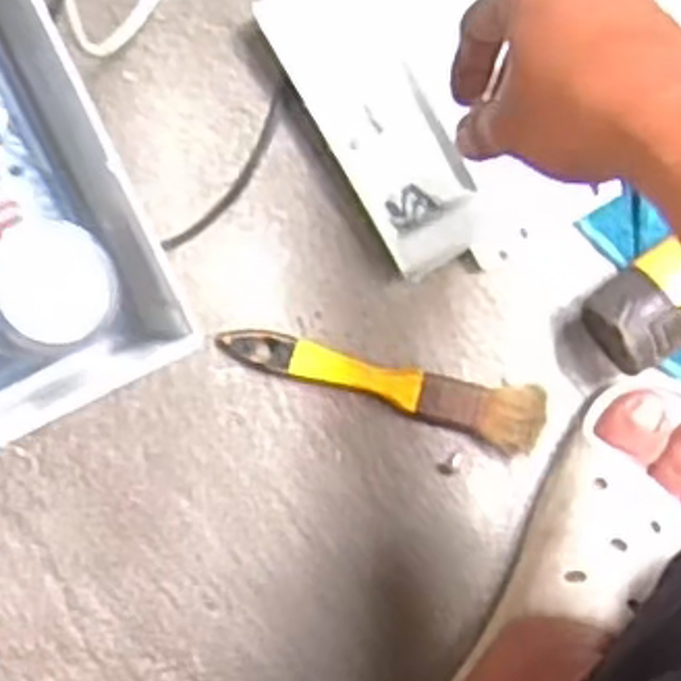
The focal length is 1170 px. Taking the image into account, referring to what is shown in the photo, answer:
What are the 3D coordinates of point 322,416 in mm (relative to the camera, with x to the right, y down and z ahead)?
(-9, 40, 615)

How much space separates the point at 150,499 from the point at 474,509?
17.1 centimetres

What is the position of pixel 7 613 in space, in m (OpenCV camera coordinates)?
(-0.170, 0.140, 0.602)

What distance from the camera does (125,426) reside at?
23.81 inches

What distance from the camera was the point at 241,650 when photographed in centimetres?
61.6

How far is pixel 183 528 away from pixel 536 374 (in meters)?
0.202

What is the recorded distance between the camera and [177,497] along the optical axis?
60.8 centimetres

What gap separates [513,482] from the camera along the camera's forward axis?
0.623 m

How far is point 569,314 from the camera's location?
625mm

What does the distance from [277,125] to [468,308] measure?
137 mm

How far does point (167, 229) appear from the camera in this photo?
600mm

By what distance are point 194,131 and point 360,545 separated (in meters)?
0.232

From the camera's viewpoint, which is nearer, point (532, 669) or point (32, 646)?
point (532, 669)

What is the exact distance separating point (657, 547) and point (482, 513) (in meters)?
0.098

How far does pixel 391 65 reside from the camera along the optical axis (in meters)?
0.603

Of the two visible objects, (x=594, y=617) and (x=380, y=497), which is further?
(x=380, y=497)

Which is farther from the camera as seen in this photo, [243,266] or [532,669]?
[243,266]

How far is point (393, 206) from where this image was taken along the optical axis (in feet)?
2.011

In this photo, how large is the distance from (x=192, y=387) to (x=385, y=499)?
0.118 metres

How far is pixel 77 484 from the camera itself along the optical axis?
605 mm

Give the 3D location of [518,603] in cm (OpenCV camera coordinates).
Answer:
(9.0, 13.2, 58.5)
